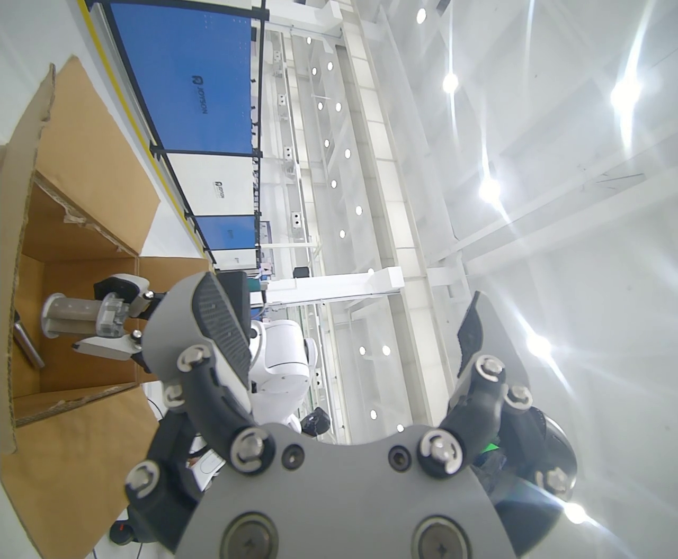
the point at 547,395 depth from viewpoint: 3.8 m.
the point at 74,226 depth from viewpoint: 0.3 m.
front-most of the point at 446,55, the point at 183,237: The point at 183,237.
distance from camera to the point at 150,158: 2.5 m.
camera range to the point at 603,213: 3.0 m.
